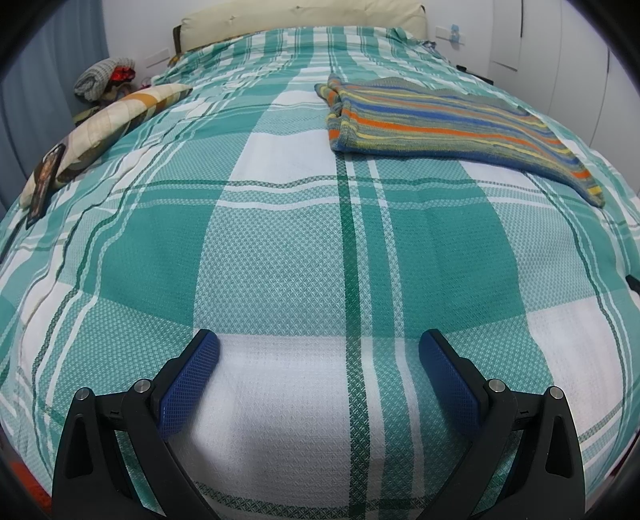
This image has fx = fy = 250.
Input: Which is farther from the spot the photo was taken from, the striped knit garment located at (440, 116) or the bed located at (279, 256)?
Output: the striped knit garment
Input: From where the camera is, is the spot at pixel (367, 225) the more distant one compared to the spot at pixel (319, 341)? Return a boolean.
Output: true
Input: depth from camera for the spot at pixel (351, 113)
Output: 18.3 cm
